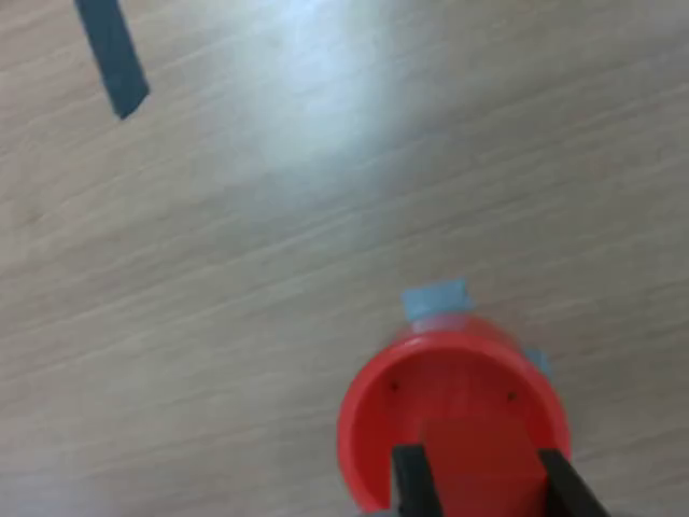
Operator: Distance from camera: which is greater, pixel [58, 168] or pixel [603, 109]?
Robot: pixel [58, 168]
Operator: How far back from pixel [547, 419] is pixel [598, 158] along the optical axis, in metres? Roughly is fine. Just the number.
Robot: 0.05
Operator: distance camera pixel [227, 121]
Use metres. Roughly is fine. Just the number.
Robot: 0.35
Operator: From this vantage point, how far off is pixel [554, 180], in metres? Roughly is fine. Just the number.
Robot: 0.32
